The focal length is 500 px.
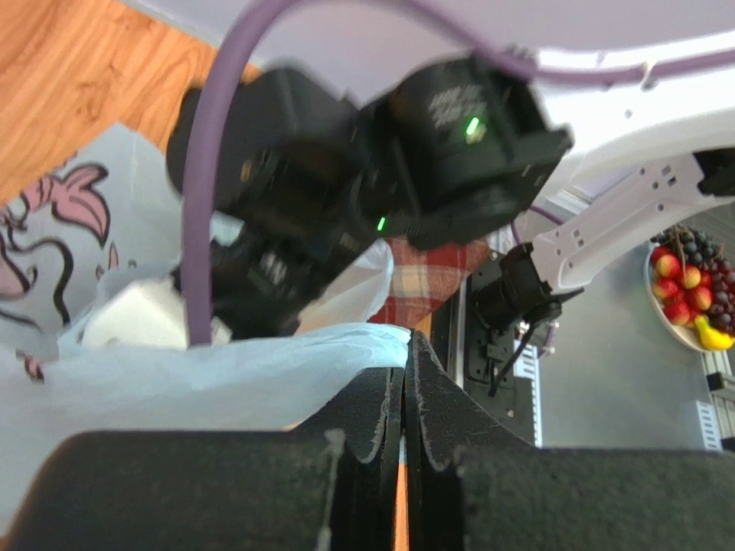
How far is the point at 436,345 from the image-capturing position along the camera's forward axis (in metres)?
0.598

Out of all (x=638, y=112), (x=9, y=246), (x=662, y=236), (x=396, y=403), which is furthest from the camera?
(x=662, y=236)

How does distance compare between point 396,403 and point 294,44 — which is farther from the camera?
point 294,44

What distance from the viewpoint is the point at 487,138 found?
0.219 metres

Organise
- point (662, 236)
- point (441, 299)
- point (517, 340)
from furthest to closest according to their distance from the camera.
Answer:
point (662, 236) → point (517, 340) → point (441, 299)

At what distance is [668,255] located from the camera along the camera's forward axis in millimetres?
787

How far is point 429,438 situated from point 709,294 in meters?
0.885

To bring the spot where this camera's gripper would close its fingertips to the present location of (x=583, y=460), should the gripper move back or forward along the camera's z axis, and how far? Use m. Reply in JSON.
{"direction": "back", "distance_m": 0.117}

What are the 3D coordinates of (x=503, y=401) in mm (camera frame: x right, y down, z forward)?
(167, 155, 597)

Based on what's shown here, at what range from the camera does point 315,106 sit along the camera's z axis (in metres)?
0.203

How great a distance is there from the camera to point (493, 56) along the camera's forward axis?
236 mm

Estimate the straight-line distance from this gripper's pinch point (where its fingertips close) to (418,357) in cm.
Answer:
3.2

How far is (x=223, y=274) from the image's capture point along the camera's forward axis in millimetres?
272

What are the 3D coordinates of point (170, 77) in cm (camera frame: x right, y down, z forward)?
(-23.0, -23.2, 60.1)

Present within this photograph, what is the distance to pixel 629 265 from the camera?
837 millimetres

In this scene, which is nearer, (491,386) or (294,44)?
(491,386)

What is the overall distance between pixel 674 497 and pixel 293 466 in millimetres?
24

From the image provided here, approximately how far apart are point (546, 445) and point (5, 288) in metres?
0.575

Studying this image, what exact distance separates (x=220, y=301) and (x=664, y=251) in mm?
803

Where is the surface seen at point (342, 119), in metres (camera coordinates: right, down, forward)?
(-0.011, -0.069, 0.222)

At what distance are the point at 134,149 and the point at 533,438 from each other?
530mm

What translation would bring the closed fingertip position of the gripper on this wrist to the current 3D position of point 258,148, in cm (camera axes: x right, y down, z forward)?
(-5.2, -6.8, 4.2)

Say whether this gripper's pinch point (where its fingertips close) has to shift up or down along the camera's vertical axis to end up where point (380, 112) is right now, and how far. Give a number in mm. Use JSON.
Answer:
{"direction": "up", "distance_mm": 101}

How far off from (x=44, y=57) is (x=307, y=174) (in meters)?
0.495

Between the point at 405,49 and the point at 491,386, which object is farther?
the point at 405,49

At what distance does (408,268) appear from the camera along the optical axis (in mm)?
586

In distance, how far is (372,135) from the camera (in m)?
0.241
